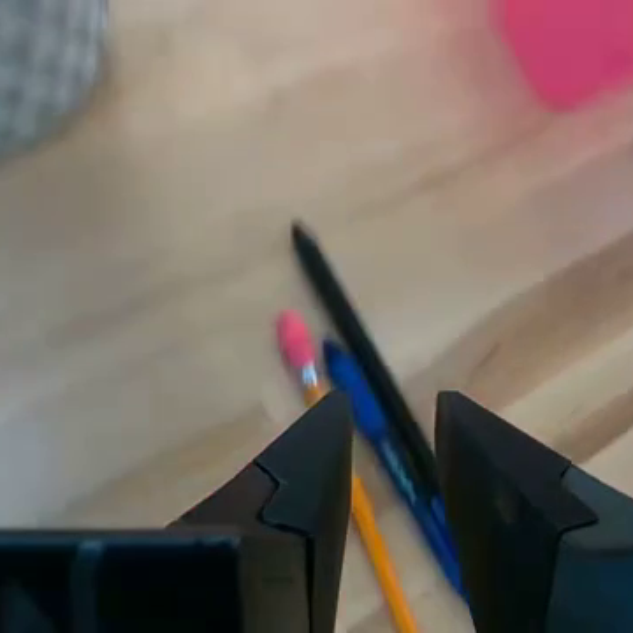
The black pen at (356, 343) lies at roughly 24.4 cm from the camera.
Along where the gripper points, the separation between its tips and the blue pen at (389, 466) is 11.1 cm.
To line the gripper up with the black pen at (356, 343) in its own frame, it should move 0.8 cm left and 3.7 cm down.
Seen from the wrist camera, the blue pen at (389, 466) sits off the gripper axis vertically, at 8.6 cm down.
